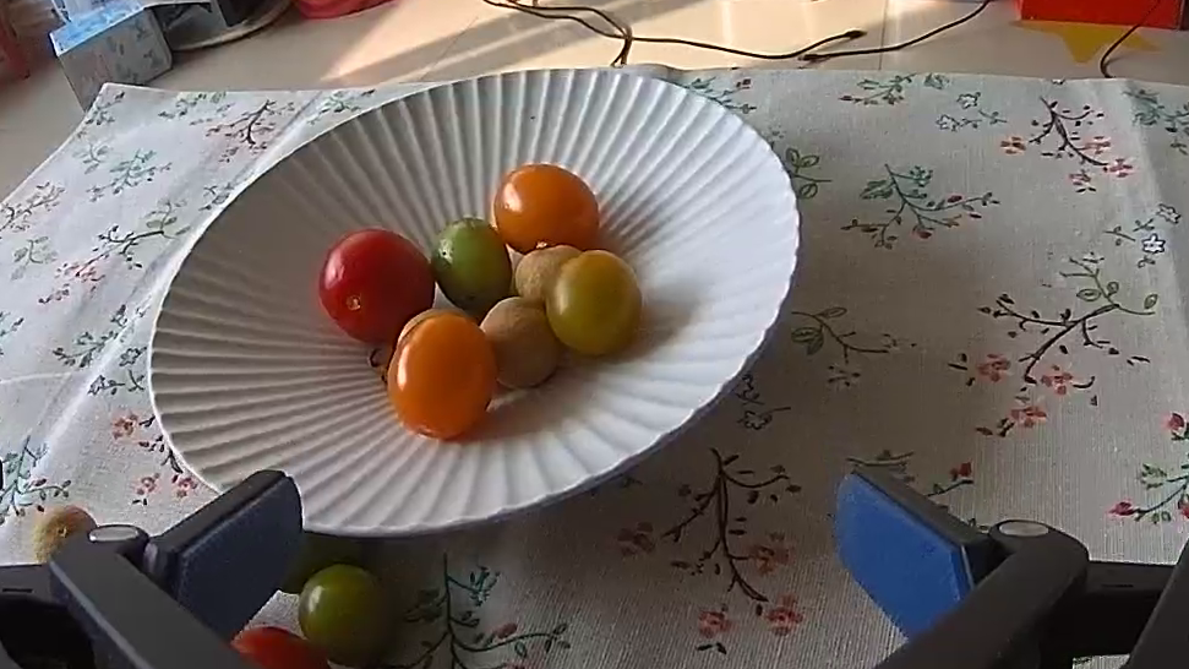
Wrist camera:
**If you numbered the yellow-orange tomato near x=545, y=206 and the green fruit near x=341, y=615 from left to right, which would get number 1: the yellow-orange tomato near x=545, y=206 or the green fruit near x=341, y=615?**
the green fruit

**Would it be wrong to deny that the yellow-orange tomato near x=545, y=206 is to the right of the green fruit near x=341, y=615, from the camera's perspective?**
yes

